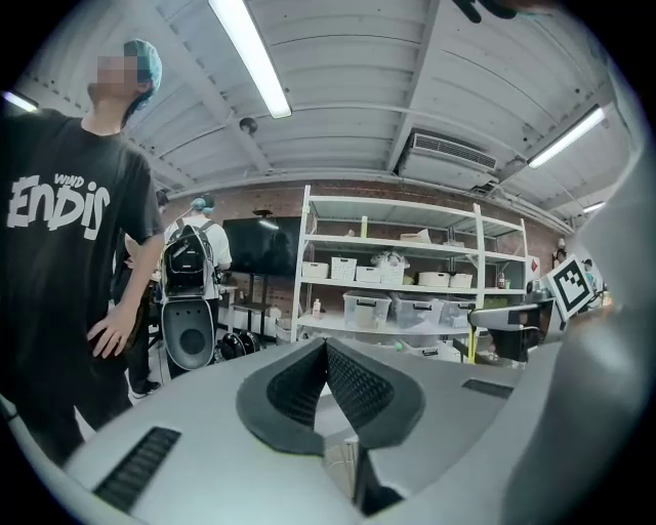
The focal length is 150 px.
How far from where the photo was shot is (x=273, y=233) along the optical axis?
1773 millimetres

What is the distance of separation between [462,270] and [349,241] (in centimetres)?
186.2

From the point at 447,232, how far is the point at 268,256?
253.4cm

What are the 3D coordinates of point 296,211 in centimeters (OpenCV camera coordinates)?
(-43.0, -82.2, 225.2)

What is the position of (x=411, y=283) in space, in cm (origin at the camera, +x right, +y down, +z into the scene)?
(98.9, 20.3, 162.8)

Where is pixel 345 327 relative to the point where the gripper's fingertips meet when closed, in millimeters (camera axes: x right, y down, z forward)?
(188, 530, 1280)

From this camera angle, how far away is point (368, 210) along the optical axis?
5.647 feet

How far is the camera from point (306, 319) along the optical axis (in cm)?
154.2

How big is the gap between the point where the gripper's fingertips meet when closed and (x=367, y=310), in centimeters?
131.2

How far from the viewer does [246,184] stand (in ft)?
7.762

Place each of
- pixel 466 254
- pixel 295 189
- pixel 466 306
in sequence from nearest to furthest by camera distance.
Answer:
1. pixel 466 306
2. pixel 466 254
3. pixel 295 189

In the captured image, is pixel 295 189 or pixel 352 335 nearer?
pixel 352 335

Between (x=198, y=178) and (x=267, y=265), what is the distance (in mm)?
3062

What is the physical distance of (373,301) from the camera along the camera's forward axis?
1.293 m

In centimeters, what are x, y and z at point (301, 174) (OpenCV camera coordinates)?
(-35.6, -140.0, 216.0)

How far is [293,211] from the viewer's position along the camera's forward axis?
2.257 meters

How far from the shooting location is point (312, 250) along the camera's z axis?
83.29 inches

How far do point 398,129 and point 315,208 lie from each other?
1.449 m

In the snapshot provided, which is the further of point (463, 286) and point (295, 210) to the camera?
point (295, 210)

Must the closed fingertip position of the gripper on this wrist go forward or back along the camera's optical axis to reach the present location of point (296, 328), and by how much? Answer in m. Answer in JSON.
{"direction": "forward", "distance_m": 1.374}

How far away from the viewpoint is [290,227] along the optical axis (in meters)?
1.737

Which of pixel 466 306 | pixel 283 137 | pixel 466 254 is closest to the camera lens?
pixel 466 306

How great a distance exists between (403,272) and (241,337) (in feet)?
5.947

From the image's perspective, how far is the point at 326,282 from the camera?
4.881ft

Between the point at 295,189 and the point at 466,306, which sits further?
the point at 295,189

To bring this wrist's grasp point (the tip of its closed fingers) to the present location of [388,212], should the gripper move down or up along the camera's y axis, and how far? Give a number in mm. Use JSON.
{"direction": "up", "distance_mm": 688}

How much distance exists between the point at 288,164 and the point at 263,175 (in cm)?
49.0
